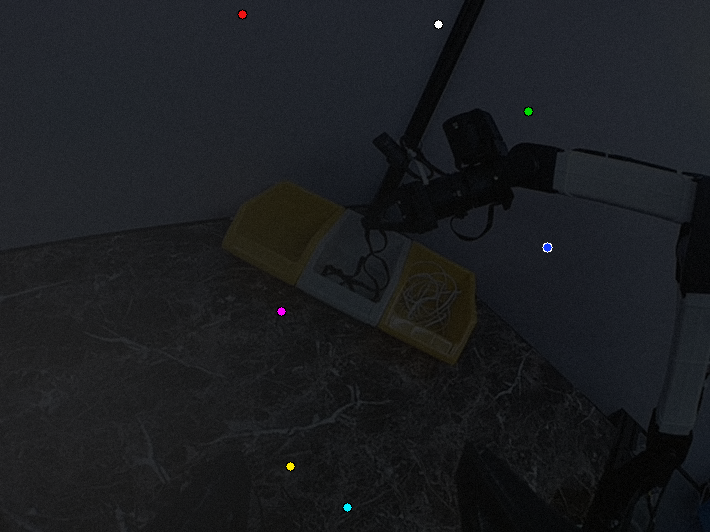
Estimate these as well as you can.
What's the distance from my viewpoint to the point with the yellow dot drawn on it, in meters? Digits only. 0.329
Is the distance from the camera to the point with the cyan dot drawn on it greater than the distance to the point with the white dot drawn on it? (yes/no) No
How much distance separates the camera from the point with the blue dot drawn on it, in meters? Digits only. 0.664
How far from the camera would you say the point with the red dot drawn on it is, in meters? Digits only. 0.431
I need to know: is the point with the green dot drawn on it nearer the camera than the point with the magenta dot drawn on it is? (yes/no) No
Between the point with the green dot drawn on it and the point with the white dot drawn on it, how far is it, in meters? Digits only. 0.259
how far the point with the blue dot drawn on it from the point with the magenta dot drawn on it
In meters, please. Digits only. 0.512
